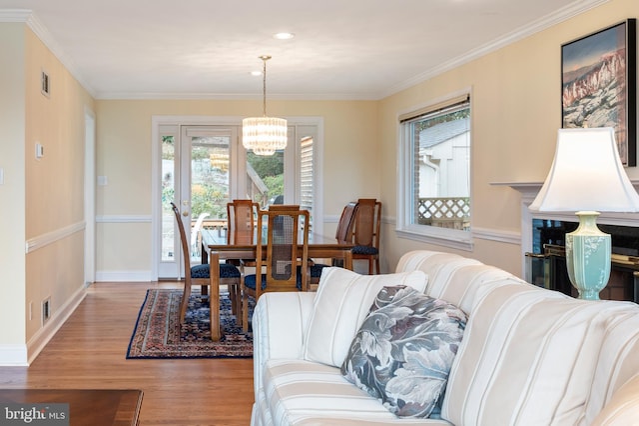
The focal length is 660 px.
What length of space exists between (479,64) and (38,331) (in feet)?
13.2

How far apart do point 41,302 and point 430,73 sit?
4.07 metres

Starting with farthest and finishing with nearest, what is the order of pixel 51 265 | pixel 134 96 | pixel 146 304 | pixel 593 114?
pixel 134 96, pixel 146 304, pixel 51 265, pixel 593 114

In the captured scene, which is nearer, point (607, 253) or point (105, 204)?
point (607, 253)

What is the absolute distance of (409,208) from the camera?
24.2 ft

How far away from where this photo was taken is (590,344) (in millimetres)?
1564

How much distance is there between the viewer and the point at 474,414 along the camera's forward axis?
1.77 meters

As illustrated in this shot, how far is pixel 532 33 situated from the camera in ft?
15.3

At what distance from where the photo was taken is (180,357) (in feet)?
14.7

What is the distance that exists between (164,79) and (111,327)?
2783 mm

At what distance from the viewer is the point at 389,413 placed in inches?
82.0

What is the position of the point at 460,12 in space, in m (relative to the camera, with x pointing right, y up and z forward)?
(0.93, 1.32, 4.32)

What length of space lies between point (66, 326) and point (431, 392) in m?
4.21

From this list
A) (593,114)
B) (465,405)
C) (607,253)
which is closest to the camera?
(465,405)

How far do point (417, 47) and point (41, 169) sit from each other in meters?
3.08

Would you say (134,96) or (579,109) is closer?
(579,109)

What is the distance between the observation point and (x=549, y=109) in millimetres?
4457

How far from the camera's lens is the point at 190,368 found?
4.22m

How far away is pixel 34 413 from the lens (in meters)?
1.83

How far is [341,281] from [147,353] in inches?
90.1

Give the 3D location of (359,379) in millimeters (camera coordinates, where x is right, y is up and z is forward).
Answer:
(141, -578, 2287)

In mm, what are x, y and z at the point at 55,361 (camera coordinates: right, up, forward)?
(-1753, -984, 4367)

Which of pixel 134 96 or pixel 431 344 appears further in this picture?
pixel 134 96
